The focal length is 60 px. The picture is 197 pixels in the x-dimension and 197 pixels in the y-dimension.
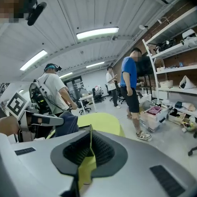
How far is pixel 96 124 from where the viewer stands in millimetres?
477

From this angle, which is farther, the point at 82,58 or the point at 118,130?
the point at 82,58

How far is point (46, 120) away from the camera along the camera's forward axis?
147mm

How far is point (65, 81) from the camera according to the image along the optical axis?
16.214 ft

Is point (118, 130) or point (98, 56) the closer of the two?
point (118, 130)

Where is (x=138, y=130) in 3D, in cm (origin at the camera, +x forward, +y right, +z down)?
(101.0, 75.1, 59.2)

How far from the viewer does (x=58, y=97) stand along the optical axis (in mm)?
802

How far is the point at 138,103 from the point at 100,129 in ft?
2.723

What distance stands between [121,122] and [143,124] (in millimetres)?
601

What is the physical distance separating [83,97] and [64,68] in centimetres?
273.0

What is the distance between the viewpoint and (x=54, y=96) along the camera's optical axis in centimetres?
76.4

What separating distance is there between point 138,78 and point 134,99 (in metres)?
2.675

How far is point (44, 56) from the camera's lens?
5.792 ft

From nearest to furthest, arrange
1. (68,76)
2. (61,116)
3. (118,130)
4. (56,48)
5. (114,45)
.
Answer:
(61,116) → (118,130) → (56,48) → (114,45) → (68,76)

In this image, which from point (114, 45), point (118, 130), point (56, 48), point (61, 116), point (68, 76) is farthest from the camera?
point (68, 76)

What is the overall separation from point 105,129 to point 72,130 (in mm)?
256

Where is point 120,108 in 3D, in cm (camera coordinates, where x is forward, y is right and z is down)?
(254.7, 91.8, 42.5)

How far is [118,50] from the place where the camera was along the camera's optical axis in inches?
135.89

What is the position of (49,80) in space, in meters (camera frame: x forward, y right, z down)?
(0.715, -0.686, -0.262)

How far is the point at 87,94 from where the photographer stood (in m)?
2.996

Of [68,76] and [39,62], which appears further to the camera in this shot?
[68,76]

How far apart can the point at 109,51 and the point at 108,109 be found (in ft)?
11.484

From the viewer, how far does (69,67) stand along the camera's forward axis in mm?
3799
